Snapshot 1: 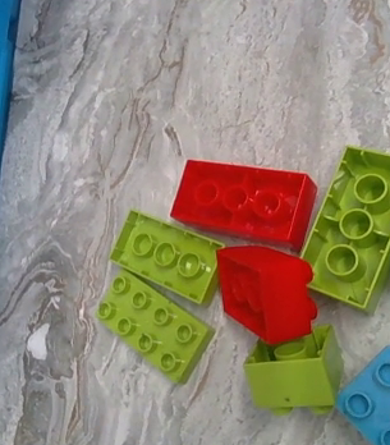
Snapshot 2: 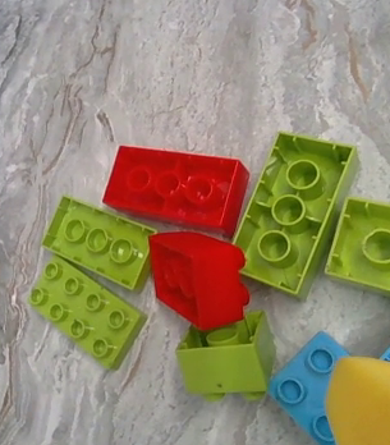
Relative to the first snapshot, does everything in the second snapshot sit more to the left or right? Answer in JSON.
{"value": "left"}
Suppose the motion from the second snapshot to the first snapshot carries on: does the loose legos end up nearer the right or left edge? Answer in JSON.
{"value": "right"}
